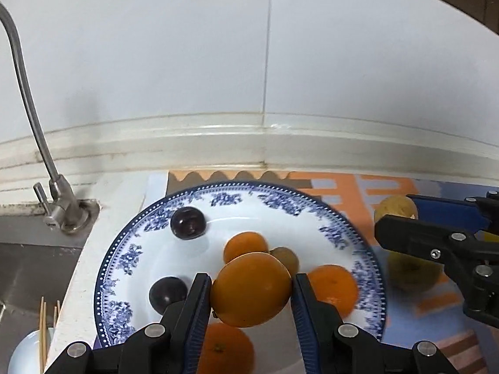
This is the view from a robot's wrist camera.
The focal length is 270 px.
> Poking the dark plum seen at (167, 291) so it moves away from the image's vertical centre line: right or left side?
right
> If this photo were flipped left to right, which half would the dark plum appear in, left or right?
right
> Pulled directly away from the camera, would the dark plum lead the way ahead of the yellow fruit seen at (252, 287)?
yes
